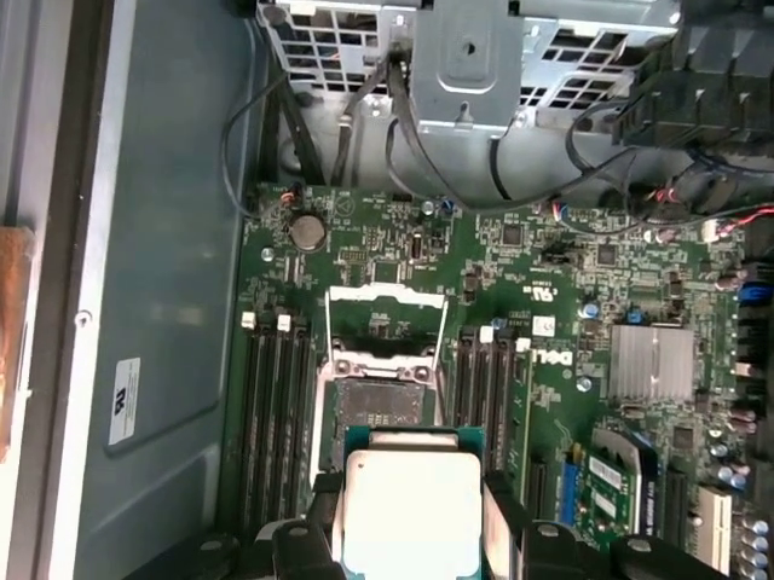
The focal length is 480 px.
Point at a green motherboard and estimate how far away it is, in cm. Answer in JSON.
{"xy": [560, 338], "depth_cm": 28.7}
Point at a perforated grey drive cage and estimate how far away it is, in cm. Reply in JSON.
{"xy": [487, 57], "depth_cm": 21.2}
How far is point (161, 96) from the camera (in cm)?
18.2
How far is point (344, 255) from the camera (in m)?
0.290
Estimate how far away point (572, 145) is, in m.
0.278
